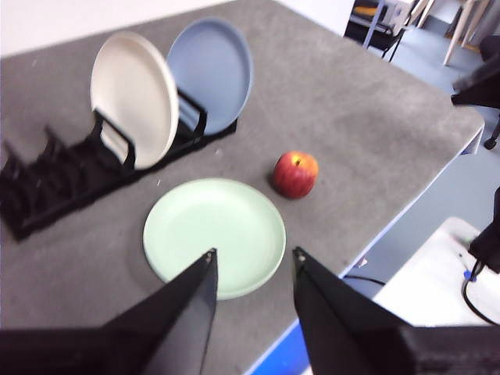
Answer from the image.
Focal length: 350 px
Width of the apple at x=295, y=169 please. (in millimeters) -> Just about 68 millimeters.
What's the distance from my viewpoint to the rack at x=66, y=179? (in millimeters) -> Depth: 521 millimeters.
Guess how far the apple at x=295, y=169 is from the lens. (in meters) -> Maybe 0.554 meters.
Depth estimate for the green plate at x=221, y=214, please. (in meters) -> The camera is 0.545 meters from the green plate at x=221, y=214.
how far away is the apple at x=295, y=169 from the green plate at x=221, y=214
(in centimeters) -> Just about 13.5 centimeters.
